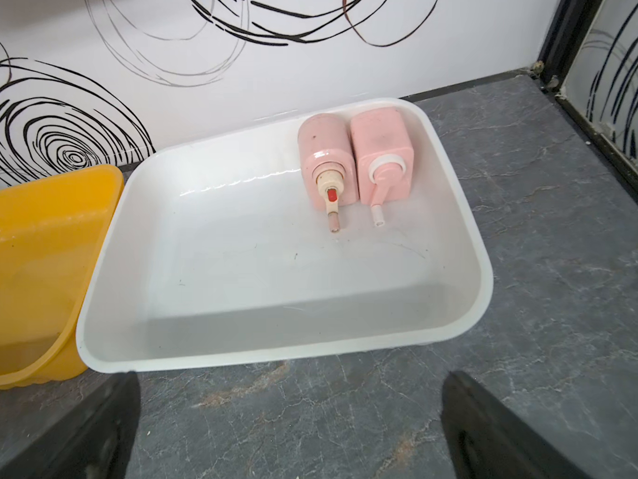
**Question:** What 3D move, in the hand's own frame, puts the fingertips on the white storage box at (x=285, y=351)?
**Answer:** Left by 0.3cm; down by 10.1cm; forward by 9.9cm

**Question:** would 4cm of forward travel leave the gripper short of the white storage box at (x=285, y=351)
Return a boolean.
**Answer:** True

